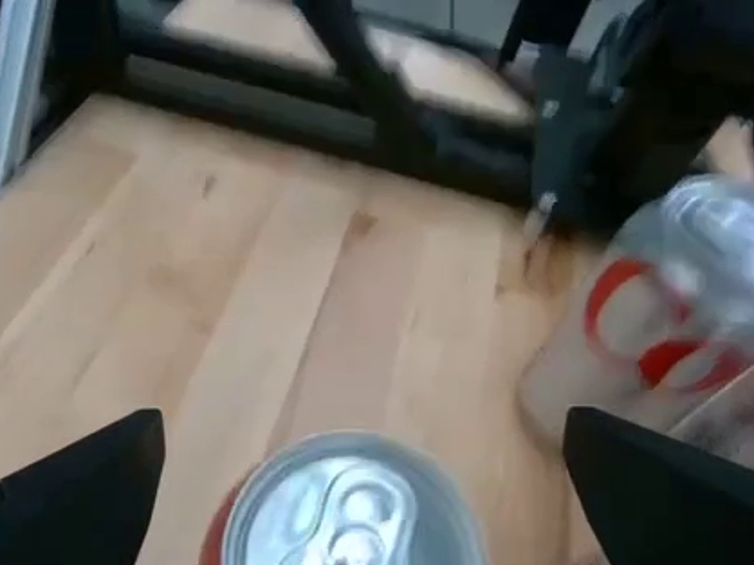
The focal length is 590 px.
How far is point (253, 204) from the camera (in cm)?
35.3
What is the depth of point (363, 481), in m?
0.123
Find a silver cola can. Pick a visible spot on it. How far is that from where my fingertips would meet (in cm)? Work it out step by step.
Where the fingertips would meet: pixel (373, 430), depth: about 10.9 cm
Silver cola can: pixel (695, 295), depth: about 18.9 cm
Forward = object depth - fingertip depth = 18.9 - 10.9 = 8.0 cm
Right of the fingertips: about 11.3 cm
Down from the fingertips: about -3.0 cm
Total distance = sqrt(forward^2 + right^2 + down^2) = sqrt(8.0^2 + 11.3^2 + (-3.0)^2) = 14.2 cm
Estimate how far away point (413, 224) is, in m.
0.359
